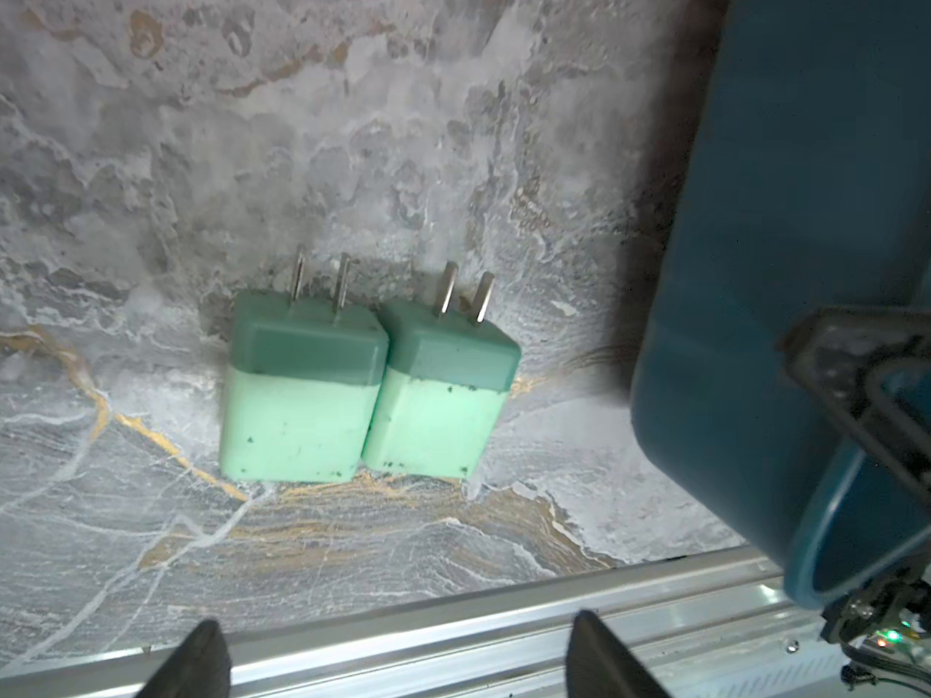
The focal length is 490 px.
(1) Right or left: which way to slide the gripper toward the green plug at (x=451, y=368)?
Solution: From the hand's current position, the green plug at (x=451, y=368) is to the right.
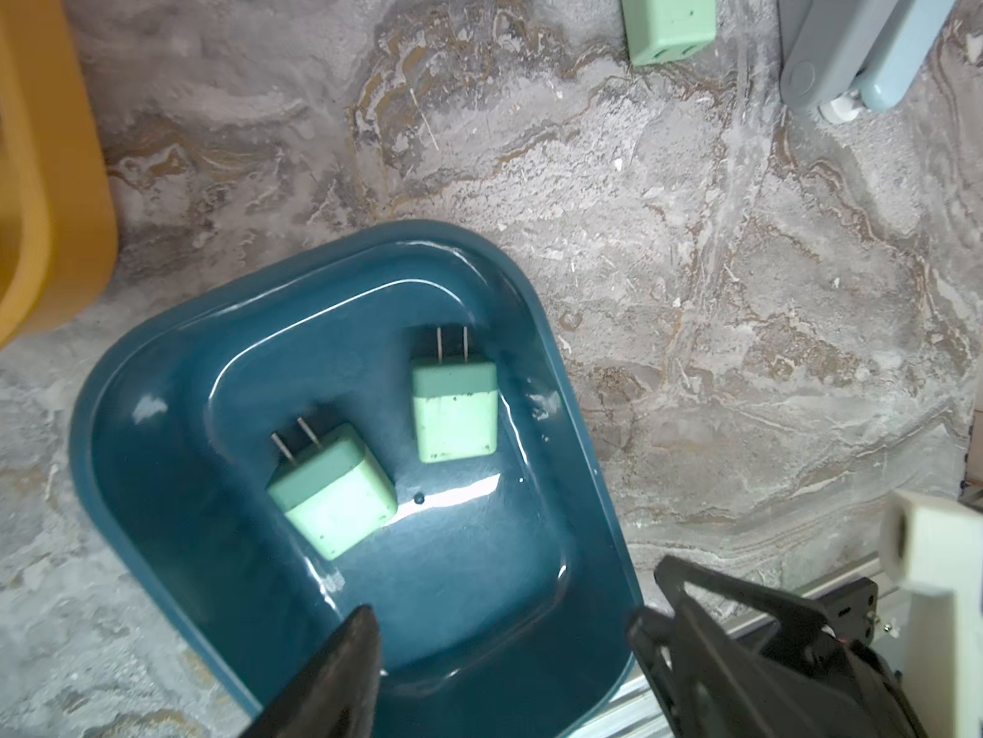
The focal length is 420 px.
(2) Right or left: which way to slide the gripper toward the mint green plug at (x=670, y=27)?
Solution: From the hand's current position, the mint green plug at (x=670, y=27) is to the right.
